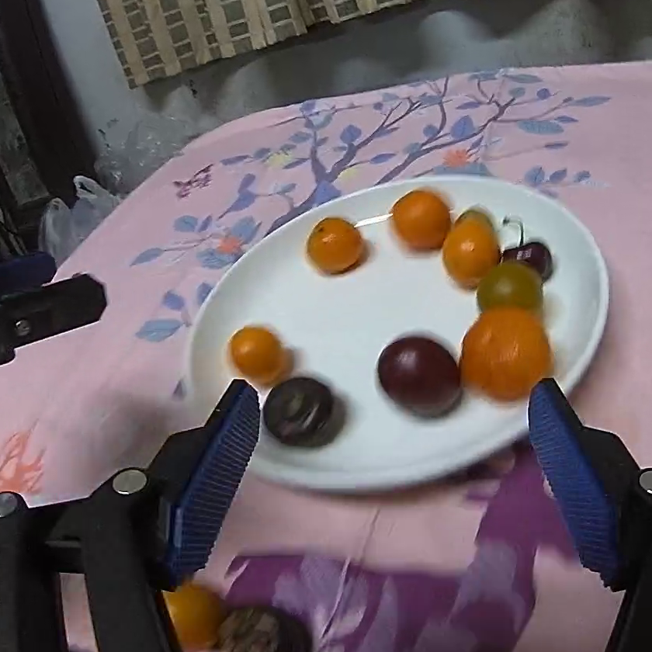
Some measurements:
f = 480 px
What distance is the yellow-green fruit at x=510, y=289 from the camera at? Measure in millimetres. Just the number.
242
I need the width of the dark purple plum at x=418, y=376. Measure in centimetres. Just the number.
4.2
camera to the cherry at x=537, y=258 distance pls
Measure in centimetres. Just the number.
27.4
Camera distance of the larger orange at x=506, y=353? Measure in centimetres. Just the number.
20.9
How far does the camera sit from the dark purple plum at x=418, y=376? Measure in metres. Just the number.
0.214
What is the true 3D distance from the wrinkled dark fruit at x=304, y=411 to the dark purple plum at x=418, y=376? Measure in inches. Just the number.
2.4
